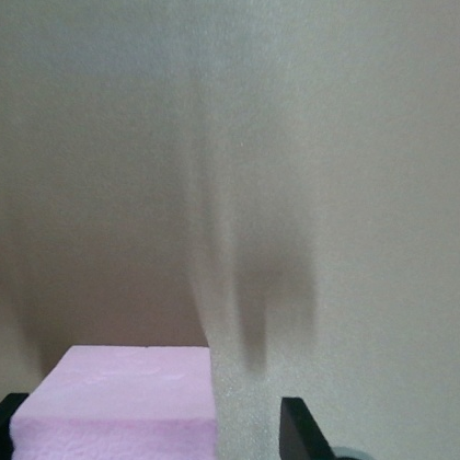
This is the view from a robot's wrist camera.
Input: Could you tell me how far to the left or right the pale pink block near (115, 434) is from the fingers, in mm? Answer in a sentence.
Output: The left/right displacement of the pale pink block near (115, 434) relative to the tool tip is 8mm to the left.
